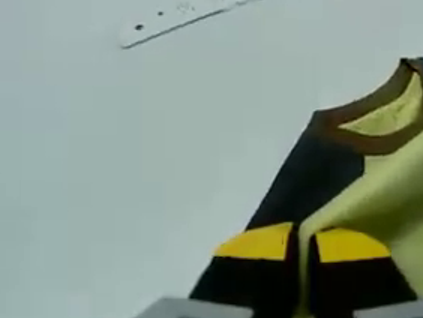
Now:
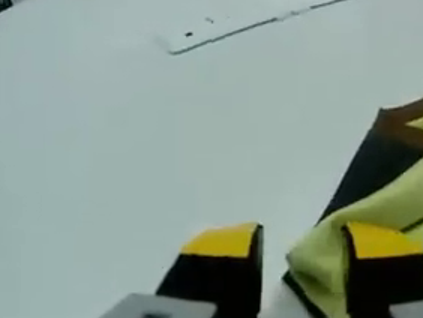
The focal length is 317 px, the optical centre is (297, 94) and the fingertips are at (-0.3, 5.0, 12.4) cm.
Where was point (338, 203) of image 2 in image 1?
[271, 205]
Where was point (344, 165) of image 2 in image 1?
[278, 167]
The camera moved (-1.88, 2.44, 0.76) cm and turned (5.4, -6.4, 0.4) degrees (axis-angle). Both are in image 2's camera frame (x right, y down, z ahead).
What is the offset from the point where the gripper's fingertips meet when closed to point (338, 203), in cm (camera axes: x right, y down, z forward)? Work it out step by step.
Match in image 1: (271, 205)
Lens distortion: small
Corrected for the turn = (271, 205) rotated by (-5.4, 6.4, -0.4) degrees = (307, 240)
Parallax in y = 240 - 203 = 37 px
Pixels from centre = 240 - 94 = 146 px
Depth = (focal length × move down - pixels from centre × move ahead) / parallax = (317 × 2.44 - 146 × 0.76) / 37 = (773.48 - 110.96) / 37 = 662.52 / 37 = 17.9 cm
Right of the camera ≈ 2.4 cm
Down from the camera ≈ 6.4 cm
Offset = (right, down, depth) - fingertips = (2.4, 6.4, 17.9) - (-0.3, 5.0, 12.4) = (2.7, 1.4, 5.5) cm
Would the fingertips close on that exact spot? no
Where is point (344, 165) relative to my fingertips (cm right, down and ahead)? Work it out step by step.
Match in image 1: (278, 167)
Lens distortion: small
Corrected for the turn = (278, 167) rotated by (-5.4, 6.4, -0.4) degrees = (314, 199)
Parallax in y = 199 - 165 = 34 px
Pixels from centre = 199 - 94 = 105 px
Depth = (focal length × move down - pixels from centre × move ahead) / parallax = (317 × 2.44 - 105 × 0.76) / 34 = (773.48 - 79.8) / 34 = 693.68 / 34 = 20.4 cm
Right of the camera ≈ 3.1 cm
Down from the camera ≈ 4.7 cm
Offset = (right, down, depth) - fingertips = (3.1, 4.7, 20.4) - (-0.3, 5.0, 12.4) = (3.4, -0.3, 8.0) cm
Would the fingertips close on that exact spot? no
